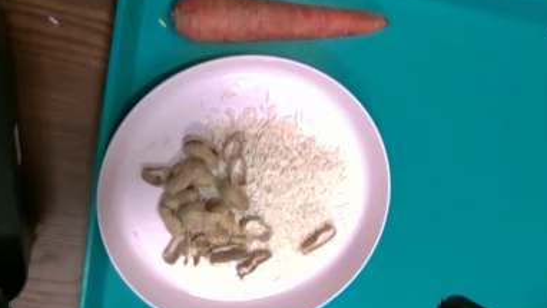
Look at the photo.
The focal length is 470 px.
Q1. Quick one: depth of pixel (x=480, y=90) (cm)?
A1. 33.1 cm

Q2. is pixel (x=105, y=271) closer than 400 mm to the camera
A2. yes

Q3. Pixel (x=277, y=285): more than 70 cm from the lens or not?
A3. no

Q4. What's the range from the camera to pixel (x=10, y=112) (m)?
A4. 0.257 m

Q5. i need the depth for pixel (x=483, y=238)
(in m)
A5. 0.365 m

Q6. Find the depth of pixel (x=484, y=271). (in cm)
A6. 37.4 cm

